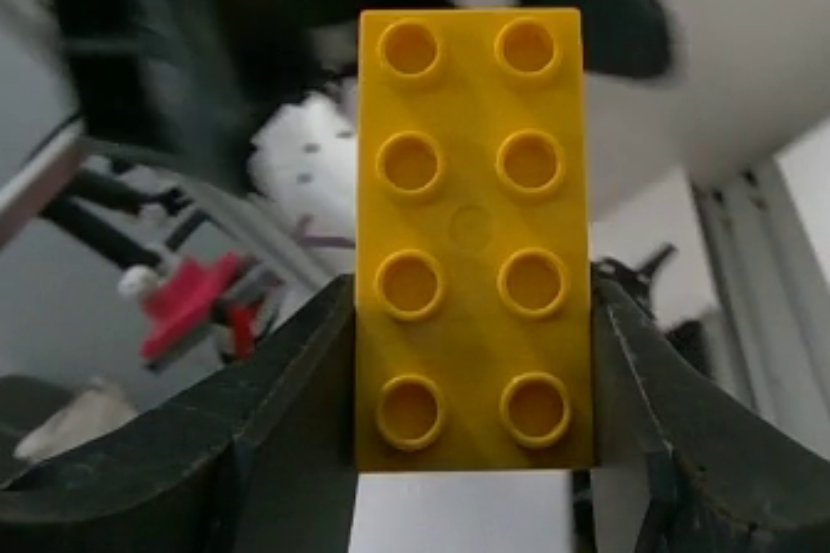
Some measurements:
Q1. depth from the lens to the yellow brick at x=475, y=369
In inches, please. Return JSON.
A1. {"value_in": 4.9}

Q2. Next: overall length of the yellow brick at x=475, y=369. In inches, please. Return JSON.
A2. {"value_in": 2.4}

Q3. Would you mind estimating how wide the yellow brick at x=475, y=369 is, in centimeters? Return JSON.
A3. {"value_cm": 3.0}

